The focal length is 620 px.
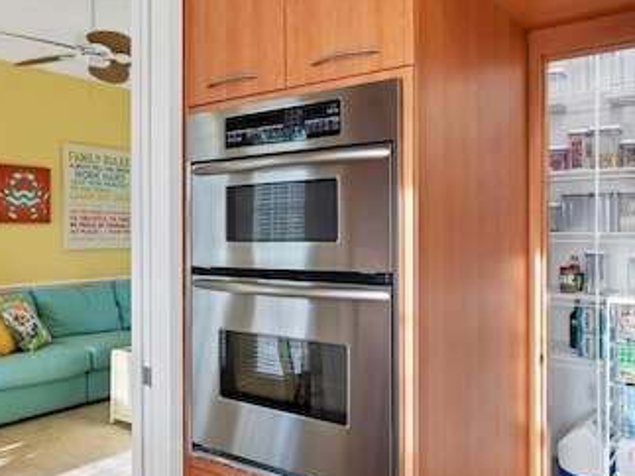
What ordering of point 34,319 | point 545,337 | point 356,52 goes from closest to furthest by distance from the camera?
point 356,52 < point 545,337 < point 34,319

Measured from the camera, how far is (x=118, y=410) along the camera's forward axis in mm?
4322

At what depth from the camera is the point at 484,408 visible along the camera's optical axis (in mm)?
1752

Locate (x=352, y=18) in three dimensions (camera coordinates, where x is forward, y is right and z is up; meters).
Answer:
(1.46, 0.09, 0.52)

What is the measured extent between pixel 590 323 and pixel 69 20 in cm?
373

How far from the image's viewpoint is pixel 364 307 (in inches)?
56.7

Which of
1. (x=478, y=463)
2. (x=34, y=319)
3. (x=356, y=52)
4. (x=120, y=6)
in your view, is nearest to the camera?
(x=356, y=52)

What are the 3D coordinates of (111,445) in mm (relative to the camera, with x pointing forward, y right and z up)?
(3925, -1282, -1289)

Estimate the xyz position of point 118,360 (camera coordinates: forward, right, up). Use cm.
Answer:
(423, -133, -82)

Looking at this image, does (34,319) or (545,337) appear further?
(34,319)

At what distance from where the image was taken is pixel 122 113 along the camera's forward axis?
6.03 m

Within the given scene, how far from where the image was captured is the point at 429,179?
4.73 feet

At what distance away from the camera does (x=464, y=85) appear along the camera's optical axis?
1622 mm

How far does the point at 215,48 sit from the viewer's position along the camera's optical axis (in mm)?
1752

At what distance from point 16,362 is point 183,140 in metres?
3.13

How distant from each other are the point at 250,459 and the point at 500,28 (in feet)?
4.76

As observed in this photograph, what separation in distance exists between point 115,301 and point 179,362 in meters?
3.86

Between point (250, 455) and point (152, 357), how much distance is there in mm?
411

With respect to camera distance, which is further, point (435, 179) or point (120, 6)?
point (120, 6)

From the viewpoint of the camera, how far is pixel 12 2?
3803 mm

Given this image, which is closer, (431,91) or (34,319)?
(431,91)

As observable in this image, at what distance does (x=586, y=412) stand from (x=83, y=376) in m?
3.48

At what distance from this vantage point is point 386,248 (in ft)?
4.64
